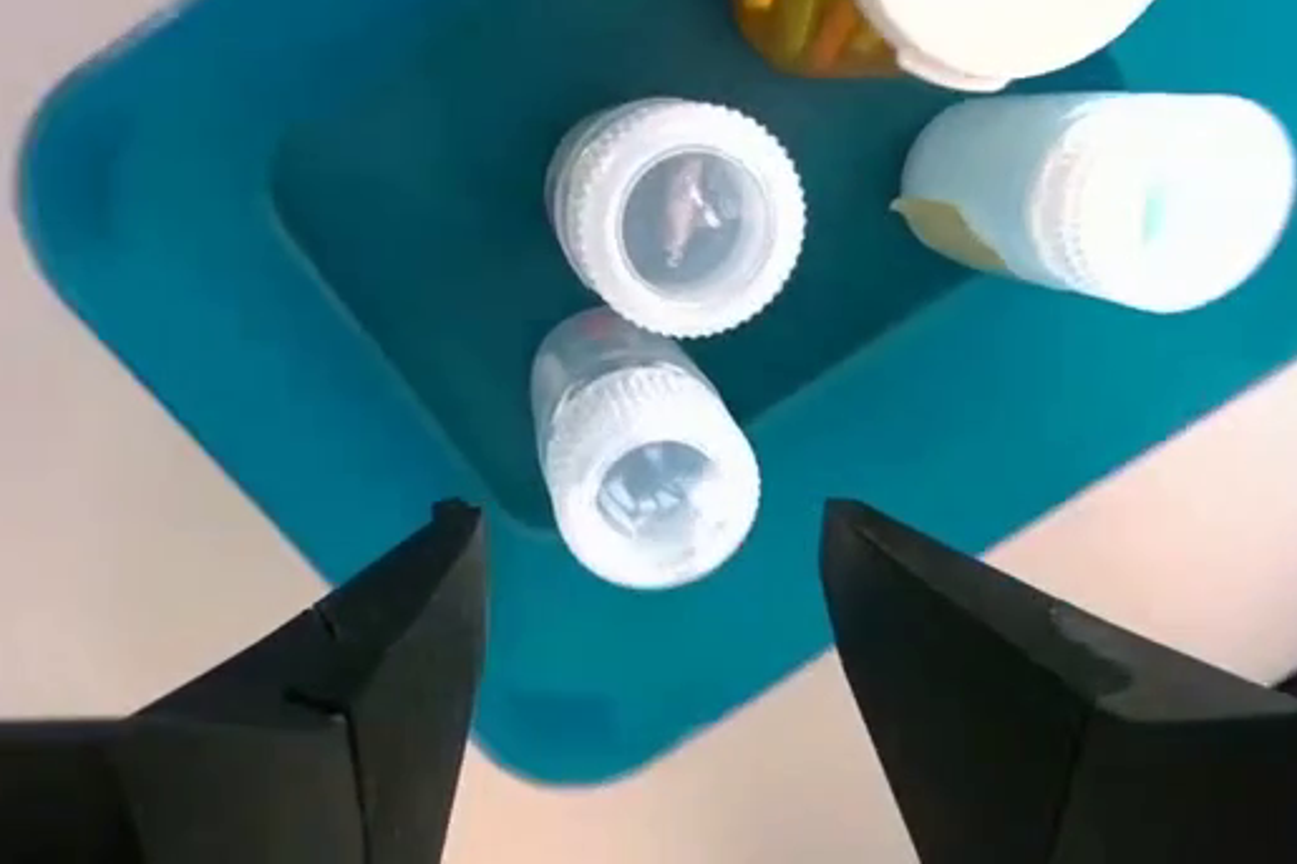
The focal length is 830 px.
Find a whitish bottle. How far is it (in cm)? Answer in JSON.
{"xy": [1106, 197], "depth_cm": 11.9}
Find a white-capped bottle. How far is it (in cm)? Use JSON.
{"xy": [648, 472], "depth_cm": 12.3}
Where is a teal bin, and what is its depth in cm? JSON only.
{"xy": [175, 235], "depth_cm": 12.6}
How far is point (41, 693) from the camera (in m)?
0.190
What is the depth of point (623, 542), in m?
0.124
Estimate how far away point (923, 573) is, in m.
0.085
